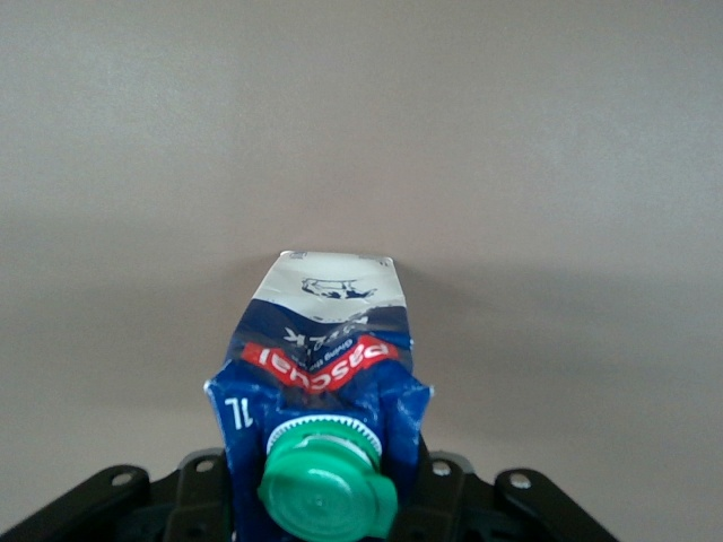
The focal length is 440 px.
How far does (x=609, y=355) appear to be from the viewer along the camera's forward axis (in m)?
0.313

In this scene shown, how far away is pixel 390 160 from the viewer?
0.926 ft

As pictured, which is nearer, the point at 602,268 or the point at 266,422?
the point at 266,422

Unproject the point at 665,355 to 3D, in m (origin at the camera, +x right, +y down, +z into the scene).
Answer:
(0.218, 0.060, 0.313)

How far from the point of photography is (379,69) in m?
0.271

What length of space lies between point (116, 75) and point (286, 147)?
4.44 inches

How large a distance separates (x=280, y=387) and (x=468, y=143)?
21.6cm

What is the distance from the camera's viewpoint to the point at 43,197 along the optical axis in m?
0.284

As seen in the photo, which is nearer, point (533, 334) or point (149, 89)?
point (149, 89)

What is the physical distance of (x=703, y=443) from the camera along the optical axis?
0.328 m

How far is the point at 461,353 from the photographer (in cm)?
31.0

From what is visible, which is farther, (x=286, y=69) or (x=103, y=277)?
(x=103, y=277)

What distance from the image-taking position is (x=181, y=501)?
10.2 centimetres

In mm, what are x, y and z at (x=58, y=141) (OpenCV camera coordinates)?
(-196, -84, 277)

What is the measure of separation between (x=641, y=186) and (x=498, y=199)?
0.313ft

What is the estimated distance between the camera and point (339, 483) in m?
0.105

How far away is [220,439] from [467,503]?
0.856 ft
